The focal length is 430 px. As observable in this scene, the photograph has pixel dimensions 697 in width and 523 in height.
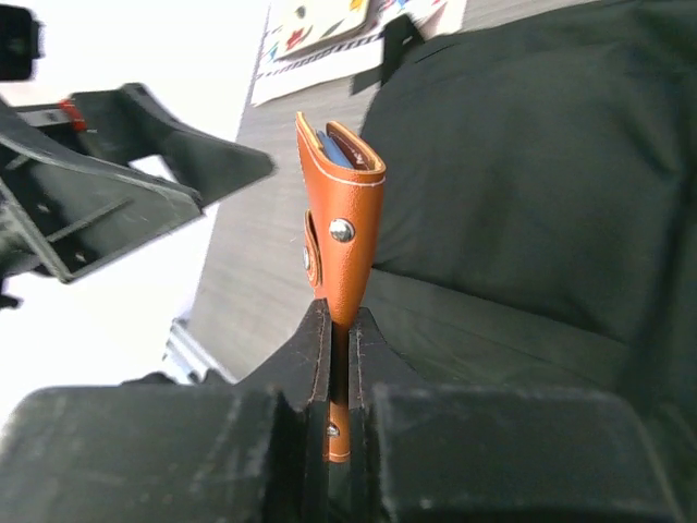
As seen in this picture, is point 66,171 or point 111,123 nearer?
point 66,171

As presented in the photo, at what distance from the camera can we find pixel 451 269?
274mm

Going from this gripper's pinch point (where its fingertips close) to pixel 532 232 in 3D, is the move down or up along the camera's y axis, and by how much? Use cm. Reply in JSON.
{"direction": "up", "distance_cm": 3.4}

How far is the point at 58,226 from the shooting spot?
0.220 m

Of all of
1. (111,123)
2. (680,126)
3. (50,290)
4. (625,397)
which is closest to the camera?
(625,397)

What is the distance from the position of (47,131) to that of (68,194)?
0.196 feet

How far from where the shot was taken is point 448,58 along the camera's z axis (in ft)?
0.975

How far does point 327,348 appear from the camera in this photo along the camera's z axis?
103mm

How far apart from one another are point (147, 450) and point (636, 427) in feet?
0.122

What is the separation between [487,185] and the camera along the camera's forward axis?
26.2 centimetres

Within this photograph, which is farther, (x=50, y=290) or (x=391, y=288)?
(x=50, y=290)

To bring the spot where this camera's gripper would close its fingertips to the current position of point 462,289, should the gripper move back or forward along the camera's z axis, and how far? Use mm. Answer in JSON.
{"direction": "forward", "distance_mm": 115}

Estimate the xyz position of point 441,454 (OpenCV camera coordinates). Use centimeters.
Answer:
(0.7, 1.5, 3.3)

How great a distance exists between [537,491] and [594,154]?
233mm

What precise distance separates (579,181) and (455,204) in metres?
0.076

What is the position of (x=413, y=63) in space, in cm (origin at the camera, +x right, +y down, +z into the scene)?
(5.0, -15.5, 33.4)

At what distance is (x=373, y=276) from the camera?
0.315 meters

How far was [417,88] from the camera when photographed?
320 millimetres

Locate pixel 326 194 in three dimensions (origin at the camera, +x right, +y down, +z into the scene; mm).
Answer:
(-6, -17, 106)

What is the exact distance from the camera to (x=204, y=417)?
0.033 meters

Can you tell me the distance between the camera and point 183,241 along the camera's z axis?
0.777 metres

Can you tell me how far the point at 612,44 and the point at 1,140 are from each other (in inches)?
12.01

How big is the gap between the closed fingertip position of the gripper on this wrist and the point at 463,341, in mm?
127

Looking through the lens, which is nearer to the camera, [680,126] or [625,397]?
[625,397]

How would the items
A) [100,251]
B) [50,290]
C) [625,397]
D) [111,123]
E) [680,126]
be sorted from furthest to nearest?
1. [50,290]
2. [111,123]
3. [100,251]
4. [680,126]
5. [625,397]

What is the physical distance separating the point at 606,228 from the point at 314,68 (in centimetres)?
48.3

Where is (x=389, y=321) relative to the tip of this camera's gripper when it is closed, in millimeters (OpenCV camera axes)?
(30, 25, 150)
